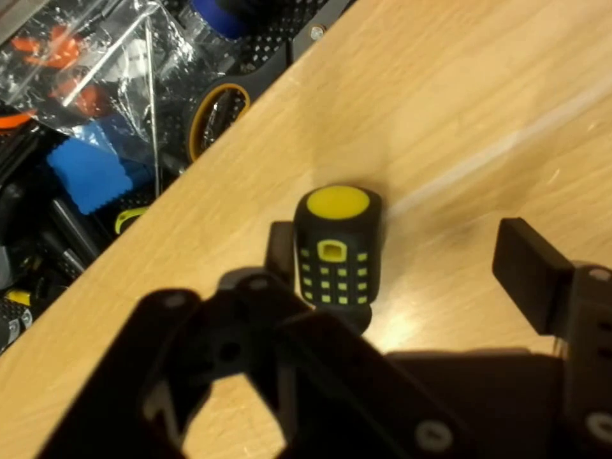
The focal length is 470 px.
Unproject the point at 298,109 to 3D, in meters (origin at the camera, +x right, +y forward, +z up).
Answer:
(-0.003, 0.170, 0.044)

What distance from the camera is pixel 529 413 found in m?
0.080

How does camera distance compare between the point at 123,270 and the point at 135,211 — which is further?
the point at 135,211

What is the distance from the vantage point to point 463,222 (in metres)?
0.174

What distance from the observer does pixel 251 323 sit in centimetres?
11.0

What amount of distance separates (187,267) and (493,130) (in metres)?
0.141

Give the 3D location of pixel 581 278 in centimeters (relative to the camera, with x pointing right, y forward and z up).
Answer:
(7.0, 11.5, -1.2)

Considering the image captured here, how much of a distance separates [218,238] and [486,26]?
131 mm

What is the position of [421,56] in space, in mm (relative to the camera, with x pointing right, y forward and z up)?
(38, 152, 58)

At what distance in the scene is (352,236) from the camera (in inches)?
5.90

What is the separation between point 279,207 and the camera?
7.47 inches

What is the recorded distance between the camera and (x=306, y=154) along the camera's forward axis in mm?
177

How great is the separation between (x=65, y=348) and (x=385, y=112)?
0.694 feet

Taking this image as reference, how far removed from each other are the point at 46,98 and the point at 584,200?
30.3cm

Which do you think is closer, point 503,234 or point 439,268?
point 503,234

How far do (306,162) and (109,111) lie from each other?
17.8 cm

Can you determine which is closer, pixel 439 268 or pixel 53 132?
pixel 439 268

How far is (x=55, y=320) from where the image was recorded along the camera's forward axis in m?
0.251

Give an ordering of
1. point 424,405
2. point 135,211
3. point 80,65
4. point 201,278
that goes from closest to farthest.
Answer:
point 424,405 < point 201,278 < point 80,65 < point 135,211

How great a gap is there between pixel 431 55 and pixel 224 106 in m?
0.175

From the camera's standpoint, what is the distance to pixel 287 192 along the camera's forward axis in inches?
7.32

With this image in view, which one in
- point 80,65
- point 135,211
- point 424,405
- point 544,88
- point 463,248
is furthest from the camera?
point 135,211

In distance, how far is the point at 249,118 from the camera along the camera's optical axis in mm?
176
